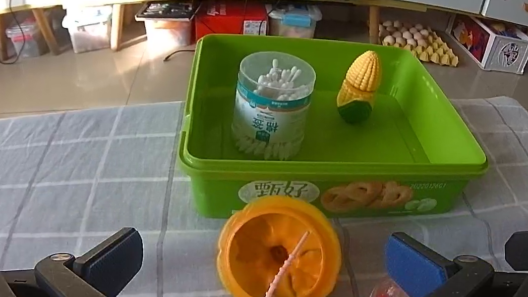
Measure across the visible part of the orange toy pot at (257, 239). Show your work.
Physical span ≈ 8.3 cm
Opposite edges: (218, 250), (340, 257)
Span in pixels = √((340 - 218)² + (257 - 250)²) = 122 px
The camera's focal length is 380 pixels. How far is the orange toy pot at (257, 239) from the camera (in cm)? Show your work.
Distance from the camera = focal length × physical span / span in pixels = 380 × 8.3 / 122 = 25.9 cm
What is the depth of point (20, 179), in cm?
31.4
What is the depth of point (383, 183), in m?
0.284
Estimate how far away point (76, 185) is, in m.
0.315
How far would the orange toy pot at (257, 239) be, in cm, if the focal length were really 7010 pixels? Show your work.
Distance from the camera = focal length × physical span / span in pixels = 7010 × 8.3 / 122 = 476.9 cm
